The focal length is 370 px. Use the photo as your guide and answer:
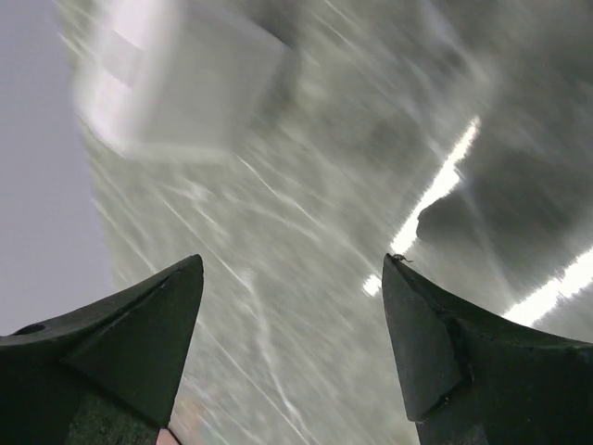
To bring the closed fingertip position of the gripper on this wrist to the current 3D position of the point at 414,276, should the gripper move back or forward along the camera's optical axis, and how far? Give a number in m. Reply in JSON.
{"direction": "back", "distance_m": 0.031}

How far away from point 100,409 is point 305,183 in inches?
4.94

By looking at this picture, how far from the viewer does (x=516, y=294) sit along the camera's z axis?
5.51 inches

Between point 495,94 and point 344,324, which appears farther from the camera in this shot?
point 344,324

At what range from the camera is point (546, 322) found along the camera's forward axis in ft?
0.454

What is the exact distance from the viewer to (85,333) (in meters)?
0.074

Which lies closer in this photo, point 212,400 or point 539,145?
point 539,145

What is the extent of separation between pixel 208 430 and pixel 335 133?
0.543 m

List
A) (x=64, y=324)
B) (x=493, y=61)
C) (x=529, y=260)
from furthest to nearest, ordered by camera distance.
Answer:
(x=529, y=260) → (x=493, y=61) → (x=64, y=324)

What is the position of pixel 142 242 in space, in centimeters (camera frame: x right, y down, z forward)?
(-15.1, 2.0, 33.9)

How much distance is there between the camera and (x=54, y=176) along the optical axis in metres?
0.315

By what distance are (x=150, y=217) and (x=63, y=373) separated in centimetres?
25.4

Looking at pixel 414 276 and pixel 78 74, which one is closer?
pixel 414 276

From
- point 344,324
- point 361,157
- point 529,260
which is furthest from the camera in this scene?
point 344,324

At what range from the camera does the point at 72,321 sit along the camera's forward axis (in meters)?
0.083

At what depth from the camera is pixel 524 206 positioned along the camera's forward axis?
0.403ft

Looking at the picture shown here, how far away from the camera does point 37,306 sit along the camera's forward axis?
391mm

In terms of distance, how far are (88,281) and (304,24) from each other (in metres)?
0.419

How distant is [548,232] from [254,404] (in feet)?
1.105

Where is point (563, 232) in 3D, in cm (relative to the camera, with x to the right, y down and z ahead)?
(8.6, 0.4, 11.9)

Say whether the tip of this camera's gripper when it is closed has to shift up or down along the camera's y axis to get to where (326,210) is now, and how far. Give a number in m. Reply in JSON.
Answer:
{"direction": "up", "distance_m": 0.023}

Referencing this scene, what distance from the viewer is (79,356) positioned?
0.070 metres

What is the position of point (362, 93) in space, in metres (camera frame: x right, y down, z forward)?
(0.023, -0.049, 0.139)

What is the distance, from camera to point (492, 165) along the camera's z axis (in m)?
0.123

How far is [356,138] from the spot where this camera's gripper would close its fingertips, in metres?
0.059

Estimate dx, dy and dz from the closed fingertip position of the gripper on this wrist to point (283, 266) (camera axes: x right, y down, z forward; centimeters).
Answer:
(-0.7, 0.9, 7.3)

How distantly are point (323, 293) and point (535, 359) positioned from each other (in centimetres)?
16.6
